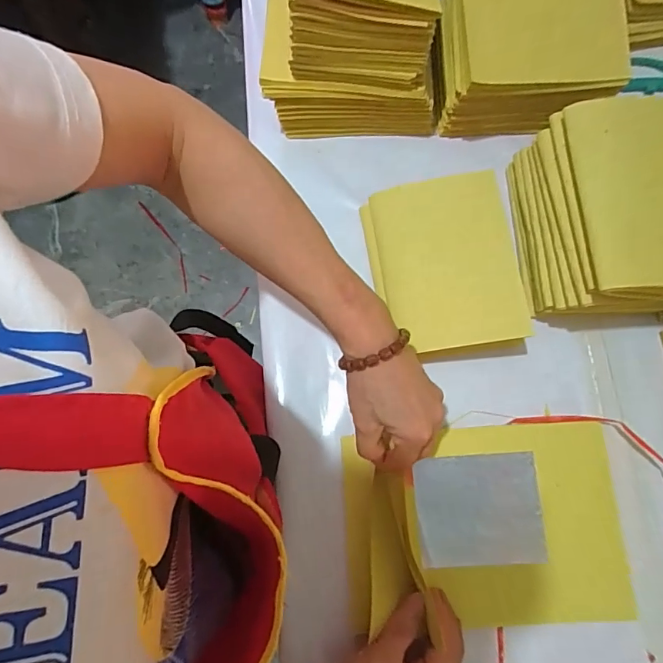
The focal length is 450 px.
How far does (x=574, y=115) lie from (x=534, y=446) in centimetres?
28.4

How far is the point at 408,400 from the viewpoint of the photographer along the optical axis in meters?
0.32

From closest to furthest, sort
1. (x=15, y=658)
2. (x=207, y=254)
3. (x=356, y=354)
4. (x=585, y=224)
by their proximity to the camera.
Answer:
(x=15, y=658) < (x=356, y=354) < (x=585, y=224) < (x=207, y=254)

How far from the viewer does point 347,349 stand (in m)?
0.32

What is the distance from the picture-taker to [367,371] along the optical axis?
0.31m

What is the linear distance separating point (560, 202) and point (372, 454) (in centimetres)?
27.0

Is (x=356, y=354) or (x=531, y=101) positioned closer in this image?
(x=356, y=354)

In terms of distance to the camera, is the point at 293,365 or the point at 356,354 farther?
the point at 293,365

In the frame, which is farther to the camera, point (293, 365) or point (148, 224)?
point (148, 224)

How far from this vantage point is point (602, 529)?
0.38 metres

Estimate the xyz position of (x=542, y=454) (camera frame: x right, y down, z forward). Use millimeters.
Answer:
(186, 108, 400)

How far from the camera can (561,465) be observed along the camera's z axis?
39.6cm

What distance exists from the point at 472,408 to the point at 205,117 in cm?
32.4

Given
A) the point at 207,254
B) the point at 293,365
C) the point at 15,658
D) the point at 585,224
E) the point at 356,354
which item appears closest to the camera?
the point at 15,658

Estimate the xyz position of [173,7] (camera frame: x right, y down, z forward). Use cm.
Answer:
(-59.3, -121.6, 170.1)

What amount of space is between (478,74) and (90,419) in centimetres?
41.9

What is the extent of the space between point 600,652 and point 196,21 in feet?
6.65

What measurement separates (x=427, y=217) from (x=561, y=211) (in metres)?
0.11

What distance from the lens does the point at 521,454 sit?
1.317 feet

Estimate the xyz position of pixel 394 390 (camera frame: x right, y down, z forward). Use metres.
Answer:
(0.044, 0.041, 0.318)

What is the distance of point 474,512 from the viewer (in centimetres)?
39.0

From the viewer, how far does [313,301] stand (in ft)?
1.01

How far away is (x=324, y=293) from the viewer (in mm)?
305
